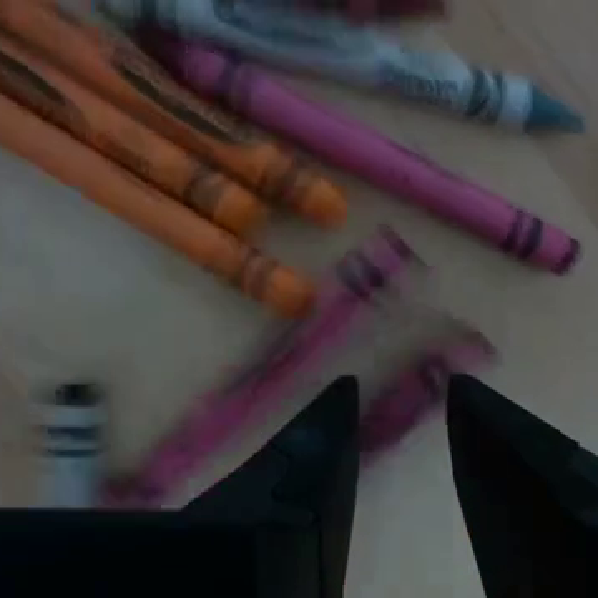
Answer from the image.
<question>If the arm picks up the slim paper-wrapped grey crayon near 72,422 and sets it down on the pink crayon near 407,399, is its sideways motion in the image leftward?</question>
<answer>no</answer>
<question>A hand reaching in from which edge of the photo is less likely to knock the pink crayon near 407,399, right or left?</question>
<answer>left</answer>
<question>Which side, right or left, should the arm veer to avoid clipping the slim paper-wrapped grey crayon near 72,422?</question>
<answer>right</answer>
